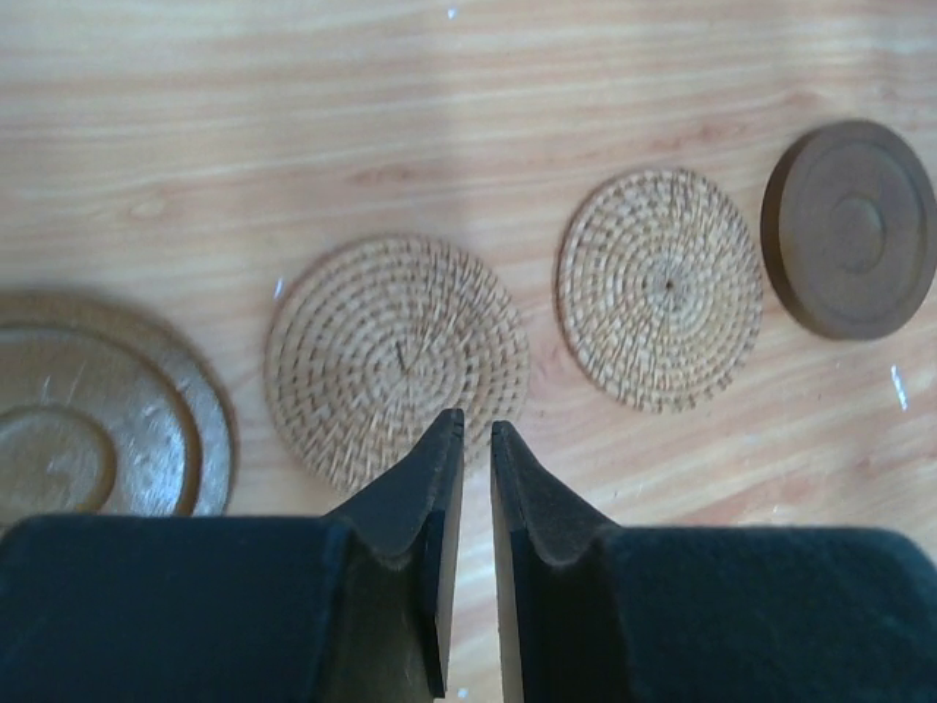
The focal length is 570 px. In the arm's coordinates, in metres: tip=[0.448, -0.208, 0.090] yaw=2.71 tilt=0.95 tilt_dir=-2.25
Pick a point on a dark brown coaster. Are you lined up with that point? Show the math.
Dark brown coaster: at (851, 208)
Going straight down, the gripper lands at: (416, 411)
Gap right in the picture ≈ 0.214 m
Gap up in the picture ≈ 0.102 m
Picture right, in the arm's axes = (cos(yaw), sin(yaw)) = (cos(2.71), sin(2.71)) = (-0.908, 0.418)
Picture up, in the arm's axes = (-sin(yaw), cos(yaw)) = (-0.418, -0.908)
Move = gap right × picture right + gap up × picture up = 0.214 × (-0.908, 0.418) + 0.102 × (-0.418, -0.908) = (-0.237, -0.003) m
Target = tip + move = (0.448, -0.208) + (-0.237, -0.003) = (0.211, -0.211) m
Length of the move = √((-0.237)² + (-0.003)²) = 0.237 m
Lined up (within 0.02 m)? 0.237 ≥ 0.02, so no
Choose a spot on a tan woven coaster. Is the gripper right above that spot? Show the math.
Tan woven coaster: at (659, 274)
Going straight down, the gripper lands at: (416, 411)
Gap right in the picture ≈ 0.105 m
Gap up in the picture ≈ 0.061 m
Picture right, in the arm's axes = (cos(yaw), sin(yaw)) = (cos(2.71), sin(2.71)) = (-0.908, 0.418)
Picture up, in the arm's axes = (-sin(yaw), cos(yaw)) = (-0.418, -0.908)
Move = gap right × picture right + gap up × picture up = 0.105 × (-0.908, 0.418) + 0.061 × (-0.418, -0.908) = (-0.121, -0.011) m
Target = tip + move = (0.448, -0.208) + (-0.121, -0.011) = (0.327, -0.219) m
Length of the move = √((-0.121)² + (-0.011)²) = 0.121 m
Lined up (within 0.02 m)? 0.121 ≥ 0.02, so no
